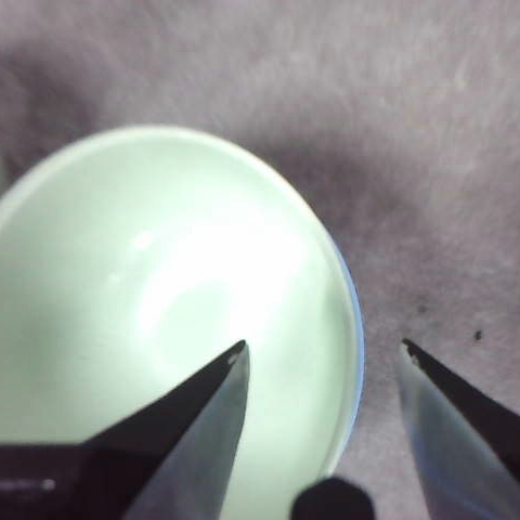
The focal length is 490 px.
(1) How far do the fingertips need to slide left or right to match up with the innermost green bowl @ <151, 248>?
Solution: left 73 mm
(2) Tell me whether the jaws would still fall short of the innermost green bowl @ <151, 248> once pushed 100 mm along their axis.
Solution: no
